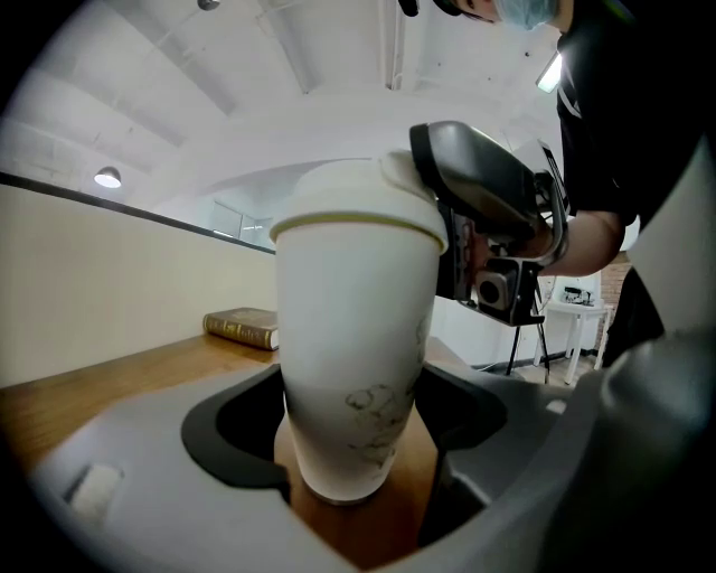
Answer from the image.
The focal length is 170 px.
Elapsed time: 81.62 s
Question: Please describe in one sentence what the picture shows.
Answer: The picture shows a white lidded cup standing between the black-tipped jaws of a gripper on a wooden surface, with a brown book behind it and a masked person in dark clothing holding another device at the right.

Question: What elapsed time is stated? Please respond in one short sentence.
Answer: The stated elapsed time is 81.62 seconds.

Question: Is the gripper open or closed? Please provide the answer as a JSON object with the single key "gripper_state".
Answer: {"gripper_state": "open"}

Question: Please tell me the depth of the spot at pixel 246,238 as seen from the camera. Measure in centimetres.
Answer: 357.0cm

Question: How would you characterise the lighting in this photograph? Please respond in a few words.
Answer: Bright indoor lighting.

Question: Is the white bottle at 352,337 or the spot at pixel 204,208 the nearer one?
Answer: The white bottle at 352,337

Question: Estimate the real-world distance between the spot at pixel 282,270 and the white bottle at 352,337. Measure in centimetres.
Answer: 4.4cm

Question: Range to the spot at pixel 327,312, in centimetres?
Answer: 6.7cm

